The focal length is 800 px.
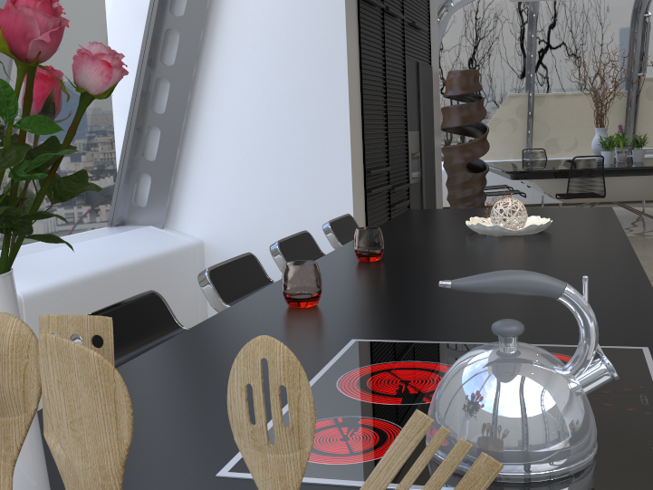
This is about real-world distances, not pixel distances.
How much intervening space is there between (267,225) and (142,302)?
2727 millimetres

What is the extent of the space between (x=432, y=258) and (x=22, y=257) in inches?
88.4

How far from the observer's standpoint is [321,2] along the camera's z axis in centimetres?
458

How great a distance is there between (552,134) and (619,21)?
195 centimetres

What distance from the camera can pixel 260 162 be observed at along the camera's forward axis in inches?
191

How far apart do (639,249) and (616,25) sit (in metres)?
5.25

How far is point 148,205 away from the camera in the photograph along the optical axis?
16.5 ft

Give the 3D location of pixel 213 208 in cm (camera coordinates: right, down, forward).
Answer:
(-69, -22, 499)

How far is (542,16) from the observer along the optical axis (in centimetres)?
1163

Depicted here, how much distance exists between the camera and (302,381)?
18.3 inches

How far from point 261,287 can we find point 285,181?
209 cm

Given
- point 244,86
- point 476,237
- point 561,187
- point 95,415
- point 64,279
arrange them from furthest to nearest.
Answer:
point 561,187, point 244,86, point 64,279, point 476,237, point 95,415

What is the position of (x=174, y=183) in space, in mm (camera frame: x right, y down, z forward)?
(-943, -385, 5050)

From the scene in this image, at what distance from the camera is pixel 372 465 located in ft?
3.29

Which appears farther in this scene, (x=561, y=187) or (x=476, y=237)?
(x=561, y=187)

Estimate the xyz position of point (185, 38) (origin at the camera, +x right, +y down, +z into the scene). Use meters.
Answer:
(-0.84, -1.23, 4.79)

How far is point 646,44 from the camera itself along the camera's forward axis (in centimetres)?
1146

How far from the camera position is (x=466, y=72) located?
7.69 m

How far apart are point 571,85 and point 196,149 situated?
864 centimetres

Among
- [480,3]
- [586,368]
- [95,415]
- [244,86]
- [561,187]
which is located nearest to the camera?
[95,415]

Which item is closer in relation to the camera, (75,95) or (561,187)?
(75,95)

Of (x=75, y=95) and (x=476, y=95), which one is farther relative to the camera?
(x=476, y=95)

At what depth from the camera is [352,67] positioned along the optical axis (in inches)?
185
